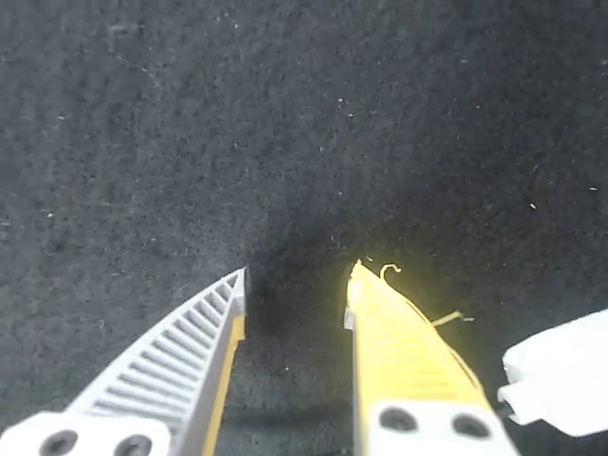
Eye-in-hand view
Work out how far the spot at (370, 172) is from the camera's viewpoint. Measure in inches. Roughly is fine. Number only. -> 5
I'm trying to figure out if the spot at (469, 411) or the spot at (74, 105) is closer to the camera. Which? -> spot at (469, 411)
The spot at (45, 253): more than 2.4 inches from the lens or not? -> Yes
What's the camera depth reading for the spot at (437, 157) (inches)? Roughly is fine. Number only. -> 5
